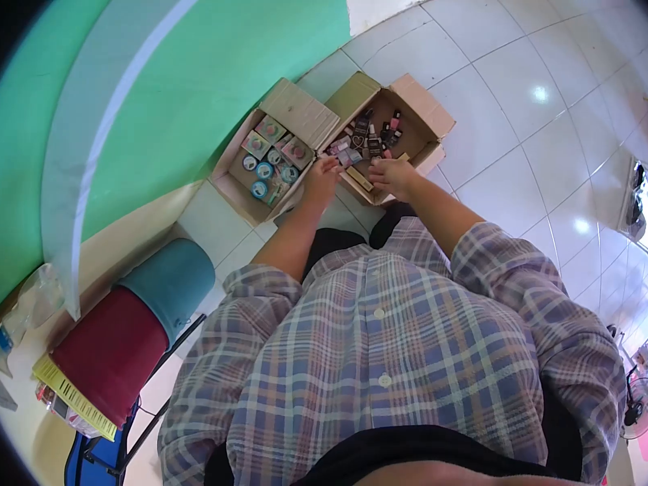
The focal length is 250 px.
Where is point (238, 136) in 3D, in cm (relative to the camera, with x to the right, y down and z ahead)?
(-24.5, -29.9, 62.7)

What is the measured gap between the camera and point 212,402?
0.169m

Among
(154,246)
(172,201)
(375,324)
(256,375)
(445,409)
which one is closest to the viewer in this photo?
(445,409)

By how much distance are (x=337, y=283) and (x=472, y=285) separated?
18.5 centimetres

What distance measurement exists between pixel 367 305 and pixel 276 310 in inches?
4.78

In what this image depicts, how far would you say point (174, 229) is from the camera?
0.894 meters

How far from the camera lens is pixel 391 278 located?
29.2 cm

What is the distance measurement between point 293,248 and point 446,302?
28.1cm

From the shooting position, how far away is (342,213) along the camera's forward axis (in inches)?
29.81

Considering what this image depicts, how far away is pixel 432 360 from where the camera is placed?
0.582ft

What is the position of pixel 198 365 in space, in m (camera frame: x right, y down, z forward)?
(-0.139, 0.130, 0.222)

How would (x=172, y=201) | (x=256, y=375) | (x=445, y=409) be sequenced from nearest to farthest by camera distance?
1. (x=445, y=409)
2. (x=256, y=375)
3. (x=172, y=201)

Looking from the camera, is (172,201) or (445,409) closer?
(445,409)

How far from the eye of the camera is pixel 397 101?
23.17 inches

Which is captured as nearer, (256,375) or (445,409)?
(445,409)

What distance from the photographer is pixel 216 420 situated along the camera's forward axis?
6.03 inches

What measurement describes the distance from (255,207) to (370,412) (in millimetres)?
714

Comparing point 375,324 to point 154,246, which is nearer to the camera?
point 375,324

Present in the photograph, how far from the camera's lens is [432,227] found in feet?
1.335

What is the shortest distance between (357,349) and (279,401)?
0.090m

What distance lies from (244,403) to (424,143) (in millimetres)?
724

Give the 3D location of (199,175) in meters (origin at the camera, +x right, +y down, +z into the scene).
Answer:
(-0.387, -0.208, 0.685)

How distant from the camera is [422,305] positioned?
226 mm
